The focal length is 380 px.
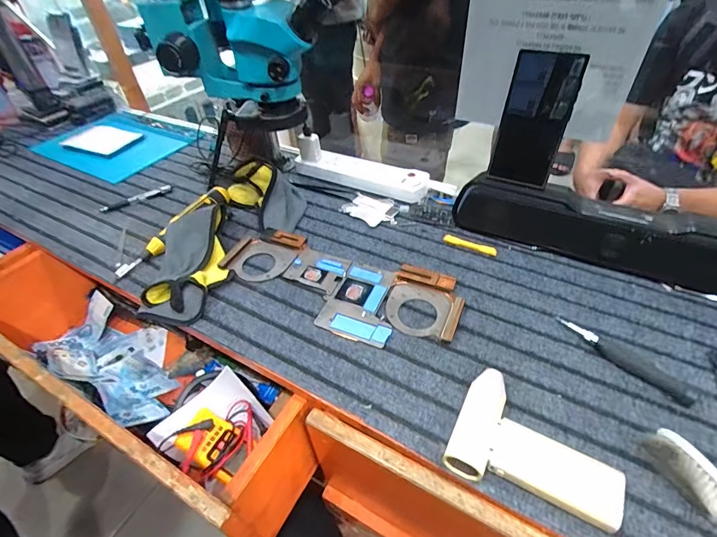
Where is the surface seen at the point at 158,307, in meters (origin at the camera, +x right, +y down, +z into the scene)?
(-0.261, 0.051, 0.497)

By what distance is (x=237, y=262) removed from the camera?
1.899 feet

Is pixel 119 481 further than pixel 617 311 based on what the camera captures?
Yes

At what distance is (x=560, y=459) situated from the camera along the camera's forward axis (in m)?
0.337

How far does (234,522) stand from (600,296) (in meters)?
0.499

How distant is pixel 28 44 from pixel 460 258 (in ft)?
3.982

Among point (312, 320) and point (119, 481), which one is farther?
point (119, 481)

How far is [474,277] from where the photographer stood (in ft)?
1.759

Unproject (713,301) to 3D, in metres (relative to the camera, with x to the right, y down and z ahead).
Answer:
(0.448, 0.042, 0.480)

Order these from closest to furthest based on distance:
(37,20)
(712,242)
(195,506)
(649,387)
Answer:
1. (195,506)
2. (649,387)
3. (712,242)
4. (37,20)

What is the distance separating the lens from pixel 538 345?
450 mm

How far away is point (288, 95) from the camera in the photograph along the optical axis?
0.619 metres

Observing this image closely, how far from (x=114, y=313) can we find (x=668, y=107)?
1324 millimetres

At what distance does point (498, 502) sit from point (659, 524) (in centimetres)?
12.9

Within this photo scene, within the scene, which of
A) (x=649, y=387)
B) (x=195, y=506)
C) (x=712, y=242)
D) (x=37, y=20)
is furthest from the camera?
(x=37, y=20)

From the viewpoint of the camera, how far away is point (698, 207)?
779 mm

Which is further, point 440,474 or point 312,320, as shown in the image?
point 312,320

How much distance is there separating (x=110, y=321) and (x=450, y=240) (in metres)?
0.647

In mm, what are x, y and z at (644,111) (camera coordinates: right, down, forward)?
(729, -400, 972)

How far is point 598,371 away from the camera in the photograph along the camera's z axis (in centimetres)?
42.1

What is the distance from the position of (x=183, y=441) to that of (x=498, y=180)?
54.7cm

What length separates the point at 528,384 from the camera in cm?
41.6

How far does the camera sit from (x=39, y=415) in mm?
971
